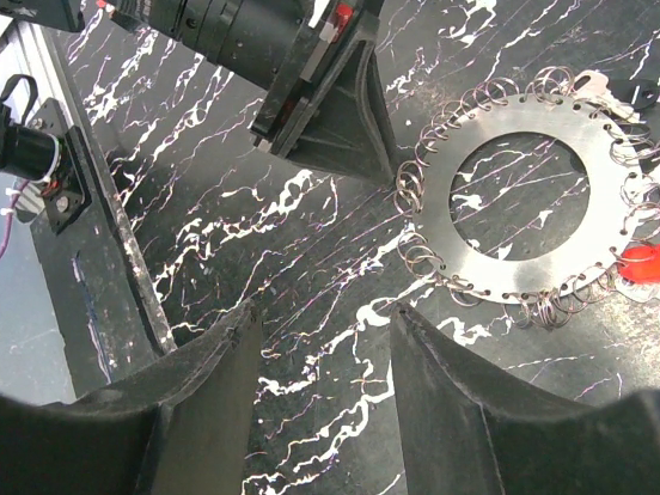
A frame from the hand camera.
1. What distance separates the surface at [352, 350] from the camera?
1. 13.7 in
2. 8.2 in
1. 13.7 in
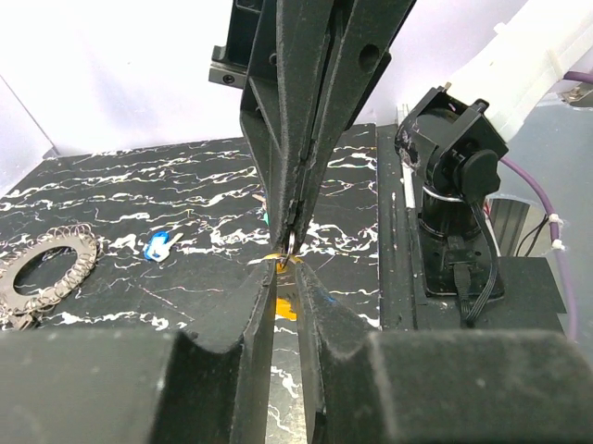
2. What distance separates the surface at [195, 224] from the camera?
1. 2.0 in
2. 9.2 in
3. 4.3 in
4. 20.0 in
4. 20.0 in
